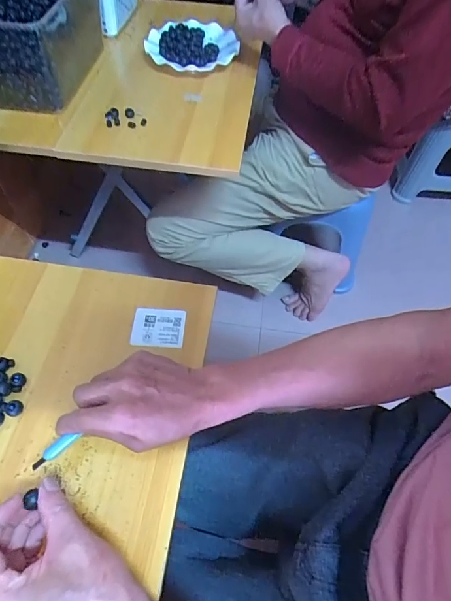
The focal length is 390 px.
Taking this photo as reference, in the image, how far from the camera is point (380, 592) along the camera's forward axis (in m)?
0.322

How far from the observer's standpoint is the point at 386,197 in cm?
125.0

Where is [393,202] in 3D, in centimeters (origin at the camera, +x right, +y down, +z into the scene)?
(54.3, -31.7, 125.5)

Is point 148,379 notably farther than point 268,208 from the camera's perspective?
No

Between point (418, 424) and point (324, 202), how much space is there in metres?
0.509

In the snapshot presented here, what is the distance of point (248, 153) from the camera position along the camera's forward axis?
2.543 ft

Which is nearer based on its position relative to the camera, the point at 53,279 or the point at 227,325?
the point at 53,279

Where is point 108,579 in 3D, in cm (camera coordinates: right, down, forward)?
(-8.2, 19.5, 27.0)

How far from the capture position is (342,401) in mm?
391

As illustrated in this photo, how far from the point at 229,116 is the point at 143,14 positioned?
322 mm

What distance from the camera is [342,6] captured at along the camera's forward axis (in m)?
0.685

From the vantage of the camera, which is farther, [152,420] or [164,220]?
[164,220]

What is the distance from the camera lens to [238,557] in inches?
19.36

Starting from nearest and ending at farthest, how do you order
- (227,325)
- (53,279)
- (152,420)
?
1. (152,420)
2. (53,279)
3. (227,325)

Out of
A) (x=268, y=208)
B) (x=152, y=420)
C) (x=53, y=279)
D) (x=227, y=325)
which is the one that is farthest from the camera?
(x=227, y=325)

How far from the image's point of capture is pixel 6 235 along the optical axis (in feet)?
3.311

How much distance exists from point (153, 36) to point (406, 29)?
46.4 cm

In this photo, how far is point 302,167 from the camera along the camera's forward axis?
73.9cm

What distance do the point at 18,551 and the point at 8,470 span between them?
84mm

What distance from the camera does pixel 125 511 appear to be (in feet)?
1.132

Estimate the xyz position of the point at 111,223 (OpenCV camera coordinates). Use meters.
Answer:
(-0.309, -0.210, 1.048)

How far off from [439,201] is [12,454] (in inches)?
53.55

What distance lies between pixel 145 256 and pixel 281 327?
459mm
